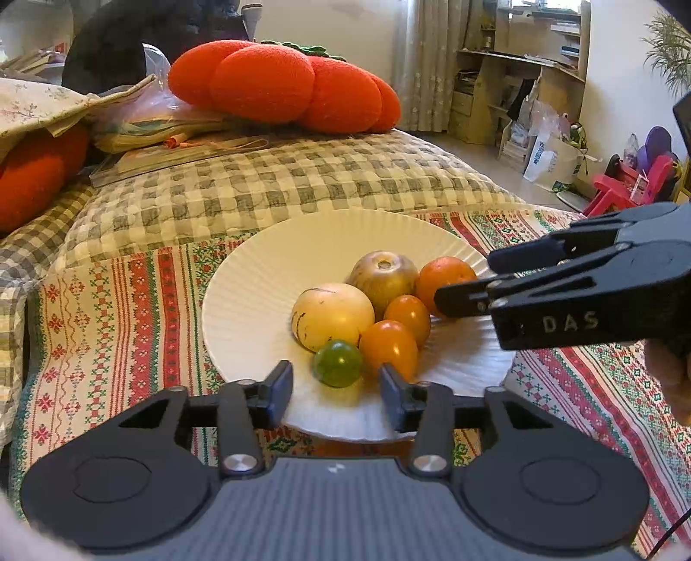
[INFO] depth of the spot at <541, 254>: 6.6 in.
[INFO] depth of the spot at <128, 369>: 8.1 in.
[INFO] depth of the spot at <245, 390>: 3.9 in.
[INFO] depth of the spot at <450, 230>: 13.4 in.
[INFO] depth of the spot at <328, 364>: 6.7 in.
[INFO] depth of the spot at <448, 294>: 6.7 in.
